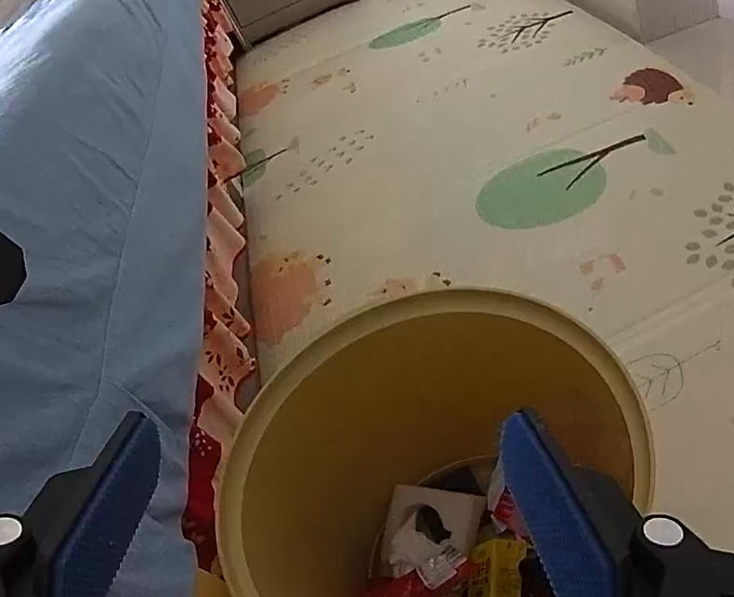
the spot at pixel (38, 218) or the spot at pixel (692, 297) in front ... the spot at pixel (38, 218)
distance from camera to the spot at pixel (732, 194) ... 69 centimeters
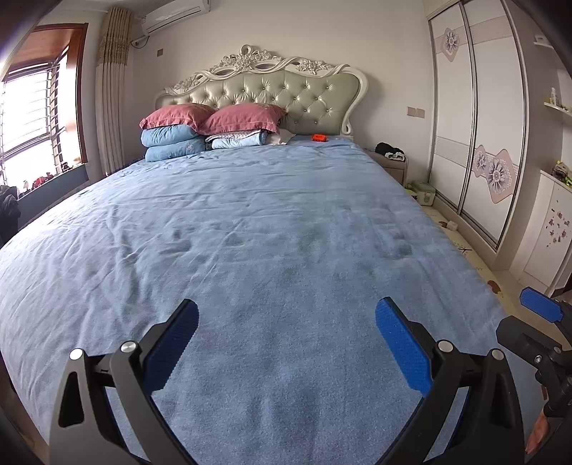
the spot at pixel (405, 327) or the spot at pixel (418, 314) in front ... the spot at pixel (405, 327)
distance from camera to the spot at pixel (428, 217) ... 44 centimeters
